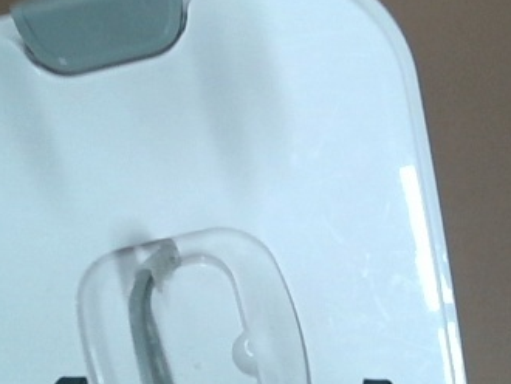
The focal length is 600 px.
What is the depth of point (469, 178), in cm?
41.0
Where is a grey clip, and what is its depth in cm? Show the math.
Pixel: (104, 22)
Endpoints: (24, 41), (181, 4)
Size in pixels = sqrt((181 - 24)^2 + (41 - 4)^2) = 161 px
Real size ≈ 6.1 cm
Distance = focal length * real size / size in pixels = 600 * 6.1 / 161 = 22.7 cm
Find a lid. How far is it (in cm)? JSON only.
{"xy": [197, 223], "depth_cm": 25.8}
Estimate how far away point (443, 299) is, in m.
0.27
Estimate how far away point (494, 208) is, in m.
0.42
